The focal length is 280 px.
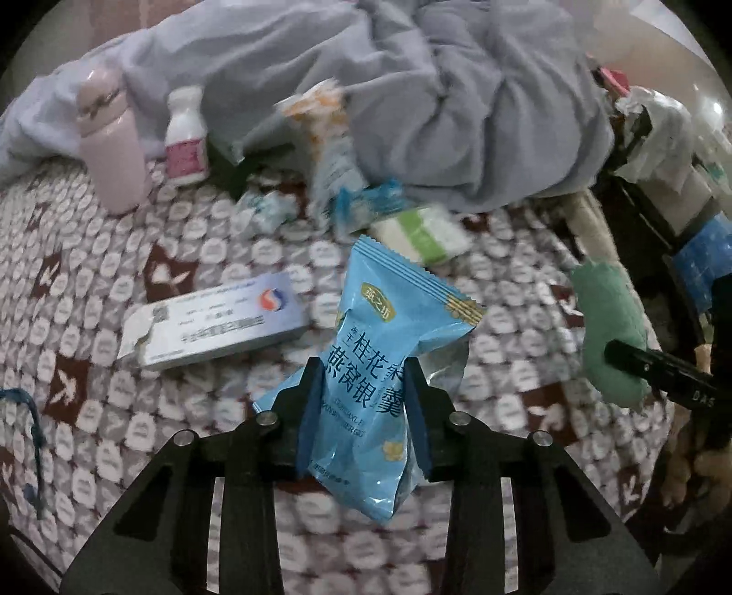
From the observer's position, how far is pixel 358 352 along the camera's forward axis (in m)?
0.115

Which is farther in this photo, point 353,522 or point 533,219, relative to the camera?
point 533,219

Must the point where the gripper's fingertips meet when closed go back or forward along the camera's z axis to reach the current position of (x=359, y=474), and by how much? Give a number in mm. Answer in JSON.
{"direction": "back", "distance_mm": 32}

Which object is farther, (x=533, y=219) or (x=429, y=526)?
(x=533, y=219)

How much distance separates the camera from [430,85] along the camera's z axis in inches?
7.96

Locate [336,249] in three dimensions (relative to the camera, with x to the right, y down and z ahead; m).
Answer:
(-0.022, -0.042, 0.236)

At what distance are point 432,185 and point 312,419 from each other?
258 mm

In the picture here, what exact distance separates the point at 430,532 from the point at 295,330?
0.158 meters

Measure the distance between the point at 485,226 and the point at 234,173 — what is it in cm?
25.4

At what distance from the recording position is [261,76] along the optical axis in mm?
192

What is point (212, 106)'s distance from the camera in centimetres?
21.7

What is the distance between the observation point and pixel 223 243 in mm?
223

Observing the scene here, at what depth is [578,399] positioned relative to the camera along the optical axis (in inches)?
7.23

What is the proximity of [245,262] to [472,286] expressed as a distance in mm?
198

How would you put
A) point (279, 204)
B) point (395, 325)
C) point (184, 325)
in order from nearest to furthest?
point (395, 325) → point (184, 325) → point (279, 204)

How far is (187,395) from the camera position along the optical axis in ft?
0.481

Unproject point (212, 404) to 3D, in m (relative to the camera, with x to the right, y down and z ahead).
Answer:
(-0.093, 0.066, 0.149)

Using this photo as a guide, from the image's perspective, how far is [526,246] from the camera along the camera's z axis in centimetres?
27.1

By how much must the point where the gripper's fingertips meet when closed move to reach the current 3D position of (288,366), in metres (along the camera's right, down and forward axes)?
(-0.048, 0.009, 0.044)

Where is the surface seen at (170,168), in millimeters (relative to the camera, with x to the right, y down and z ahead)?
(-200, -136, 220)

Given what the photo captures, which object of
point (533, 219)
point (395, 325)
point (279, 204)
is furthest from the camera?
point (533, 219)

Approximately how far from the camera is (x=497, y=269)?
253 millimetres

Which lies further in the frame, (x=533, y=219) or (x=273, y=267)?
(x=533, y=219)

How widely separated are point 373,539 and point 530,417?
14.4cm

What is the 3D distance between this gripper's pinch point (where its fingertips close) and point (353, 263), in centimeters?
5.2

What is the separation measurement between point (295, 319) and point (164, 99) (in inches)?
12.31

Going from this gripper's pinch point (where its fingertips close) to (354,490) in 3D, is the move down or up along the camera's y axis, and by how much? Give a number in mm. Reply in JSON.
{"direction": "down", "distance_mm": 44}
